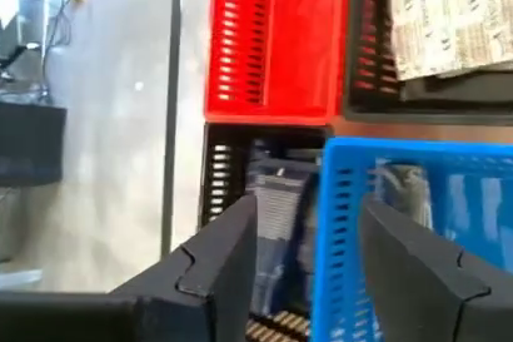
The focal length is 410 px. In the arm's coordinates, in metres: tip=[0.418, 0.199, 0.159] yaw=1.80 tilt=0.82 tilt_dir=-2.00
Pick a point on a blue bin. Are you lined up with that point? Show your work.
Blue bin: pixel (441, 216)
Going straight down, the gripper lands at: (470, 202)
Error right in the picture ≈ -0.018 m
Error up in the picture ≈ -0.009 m
Picture right, in the arm's axes = (cos(yaw), sin(yaw)) = (cos(1.80), sin(1.80)) = (-0.227, 0.974)
Picture up, in the arm's axes = (-sin(yaw), cos(yaw)) = (-0.974, -0.227)
Move = error right × picture right + error up × picture up = -0.018 × (-0.227, 0.974) + (-0.009) × (-0.974, -0.227) = (0.013, -0.015) m
Goal = tip + move = (0.418, 0.199) + (0.013, -0.015) = (0.431, 0.184) m
Distance to move = √(0.013² + (-0.015)²) = 0.01985 m
Lined up (within 0.02 m)? 0.01985 < 0.02, so yes
